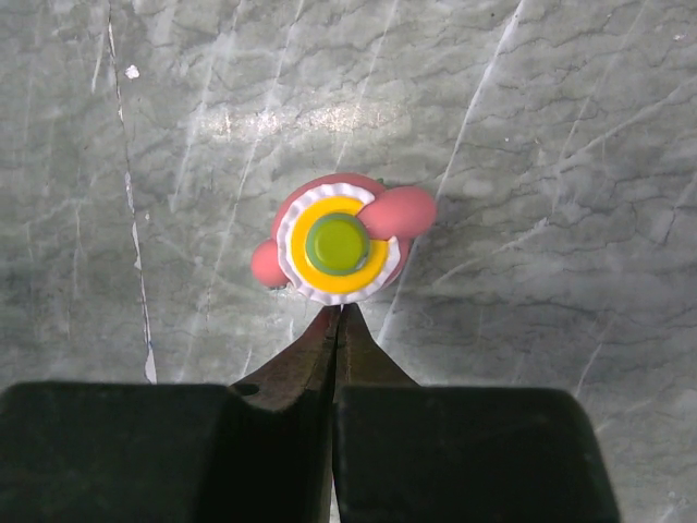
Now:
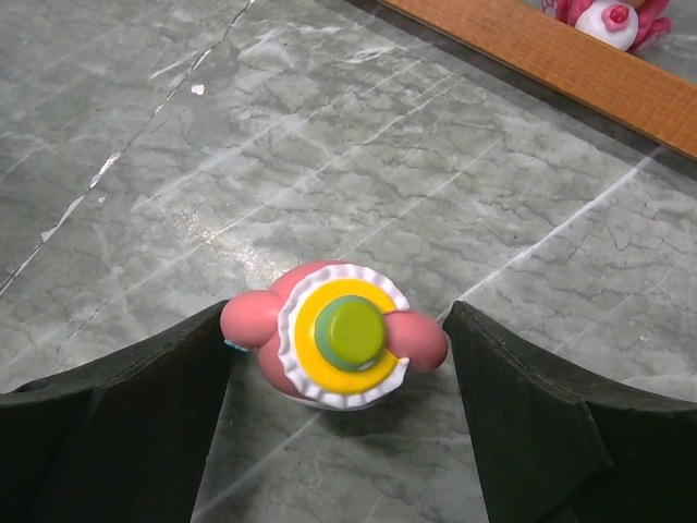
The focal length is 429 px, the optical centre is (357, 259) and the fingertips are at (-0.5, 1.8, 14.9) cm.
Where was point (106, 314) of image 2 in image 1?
[215, 292]
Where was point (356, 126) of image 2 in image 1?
[278, 5]
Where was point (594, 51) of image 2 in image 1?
out of view
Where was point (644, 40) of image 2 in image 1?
out of view
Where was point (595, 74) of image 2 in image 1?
out of view
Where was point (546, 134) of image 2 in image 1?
out of view
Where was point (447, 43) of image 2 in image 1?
out of view
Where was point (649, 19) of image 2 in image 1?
out of view
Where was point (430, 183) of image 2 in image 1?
[380, 15]
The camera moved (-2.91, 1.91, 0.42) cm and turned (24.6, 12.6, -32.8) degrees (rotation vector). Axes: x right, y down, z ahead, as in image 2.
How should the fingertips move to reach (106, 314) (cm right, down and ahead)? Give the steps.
Same point in image 1: (215, 292)
Lens distortion: small
Without the rotation = (215, 292) rotated by (-24.6, -12.6, 32.8) degrees = (33, 363)
Parallax in x = 33 - 106 = -73 px
Pixels from centre = 33 - 357 = -324 px
Depth = (focal length × move right - pixels from centre × move ahead) / parallax = (429 × (-2.91) - (-324) × 0.42) / (-73) = (-1248.39 - (-136.08)) / (-73) = -1112.31 / (-73) = 15.2 cm
Right of the camera = (x - centre x) × depth / focal length = (106 - 357) × 15.2 / 429 = -8.9 cm
Down from the camera = (y - centre y) × depth / focal length = (314 - 259) × 15.2 / 429 = 1.9 cm
From the fingertips = (right, down, depth) - fingertips = (-8.9, 1.9, 15.2) - (-0.5, 1.8, 14.9) = (-8.4, 0.1, 0.3) cm
Between the fingers? no
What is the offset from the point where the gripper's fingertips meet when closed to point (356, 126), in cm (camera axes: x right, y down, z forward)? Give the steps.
Same point in image 1: (278, 5)
Lens distortion: small
Without the rotation = (278, 5) rotated by (-24.6, -12.6, 32.8) degrees = (287, 176)
Parallax in x = 287 - 356 = -69 px
Pixels from centre = 287 - 357 = -70 px
Depth = (focal length × move right - pixels from centre × move ahead) / parallax = (429 × (-2.91) - (-70) × 0.42) / (-69) = (-1248.39 - (-29.4)) / (-69) = -1218.99 / (-69) = 17.7 cm
Right of the camera = (x - centre x) × depth / focal length = (356 - 357) × 17.7 / 429 = 0.0 cm
Down from the camera = (y - centre y) × depth / focal length = (126 - 259) × 17.7 / 429 = -5.5 cm
From the fingertips = (right, down, depth) - fingertips = (0.0, -5.5, 17.7) - (-0.5, 1.8, 14.9) = (0.5, -7.3, 2.8) cm
Between the fingers? no
